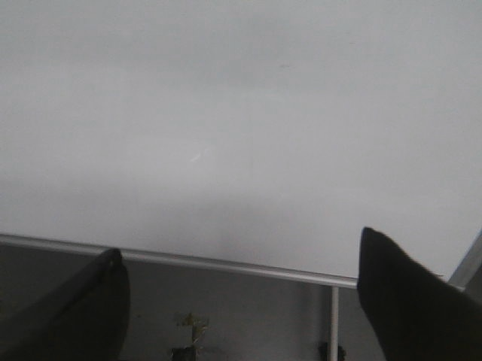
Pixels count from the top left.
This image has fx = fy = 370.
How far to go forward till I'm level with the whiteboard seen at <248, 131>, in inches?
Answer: 8.9 inches
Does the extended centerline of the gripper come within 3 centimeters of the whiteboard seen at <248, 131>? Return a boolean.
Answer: true
